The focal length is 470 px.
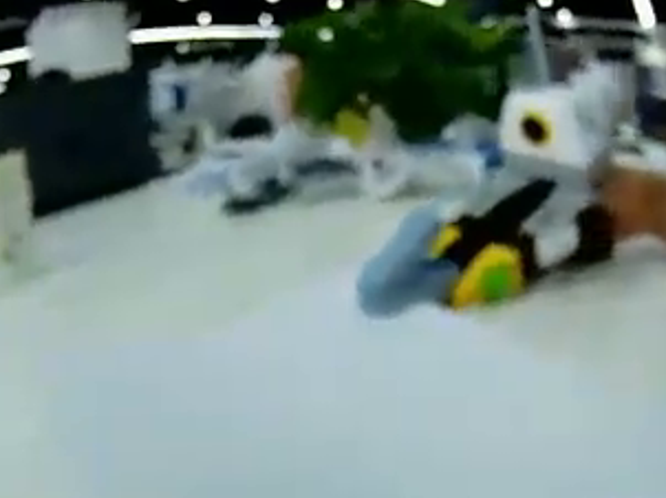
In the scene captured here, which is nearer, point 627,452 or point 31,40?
point 627,452

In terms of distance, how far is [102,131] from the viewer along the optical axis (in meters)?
0.75

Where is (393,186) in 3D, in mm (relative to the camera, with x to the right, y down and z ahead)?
(71, -75, 552)

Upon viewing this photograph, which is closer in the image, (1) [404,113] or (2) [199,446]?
(2) [199,446]

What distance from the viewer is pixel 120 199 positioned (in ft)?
2.55

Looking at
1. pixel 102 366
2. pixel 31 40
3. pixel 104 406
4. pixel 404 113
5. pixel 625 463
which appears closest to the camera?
pixel 625 463

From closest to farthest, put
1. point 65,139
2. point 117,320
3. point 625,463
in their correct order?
point 625,463
point 117,320
point 65,139

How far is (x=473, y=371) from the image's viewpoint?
215 mm

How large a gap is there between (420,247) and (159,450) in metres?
0.17

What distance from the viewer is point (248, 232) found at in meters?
0.48

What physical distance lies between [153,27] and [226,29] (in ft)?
3.18

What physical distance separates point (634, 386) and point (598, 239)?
0.17 m

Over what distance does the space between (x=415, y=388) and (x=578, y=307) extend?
0.13 meters

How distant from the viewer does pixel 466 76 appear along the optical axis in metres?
0.55

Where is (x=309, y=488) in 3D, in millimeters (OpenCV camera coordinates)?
(-10, 86, 155)

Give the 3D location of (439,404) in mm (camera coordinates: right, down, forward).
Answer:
(47, 68, 194)

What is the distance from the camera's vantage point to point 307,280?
13.36 inches

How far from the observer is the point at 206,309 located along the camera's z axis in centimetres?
31.0

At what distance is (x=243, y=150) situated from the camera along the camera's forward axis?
1009 mm

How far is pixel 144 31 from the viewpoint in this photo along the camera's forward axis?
5.10 metres

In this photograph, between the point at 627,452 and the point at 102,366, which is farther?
the point at 102,366

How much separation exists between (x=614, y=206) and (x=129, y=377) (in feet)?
1.17

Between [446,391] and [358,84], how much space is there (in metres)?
0.49
